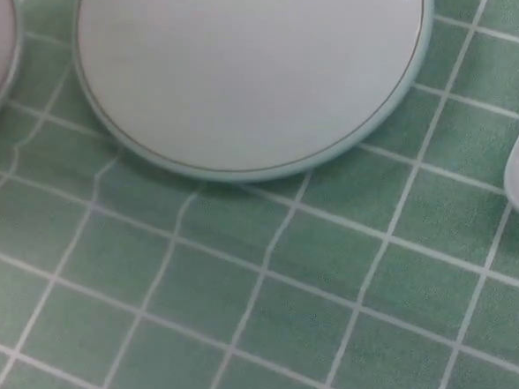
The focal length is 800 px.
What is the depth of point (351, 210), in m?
0.381
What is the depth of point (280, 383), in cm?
36.0
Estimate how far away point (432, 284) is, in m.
0.365
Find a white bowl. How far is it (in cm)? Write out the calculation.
Pixel: (252, 28)
Opposite edges: (77, 35), (429, 35)
Apparent size = 429 - 77 = 352 px
Real size ~ 17.8 cm
Depth = focal length * real size / apparent size = 800 * 17.8 / 352 = 40.5 cm
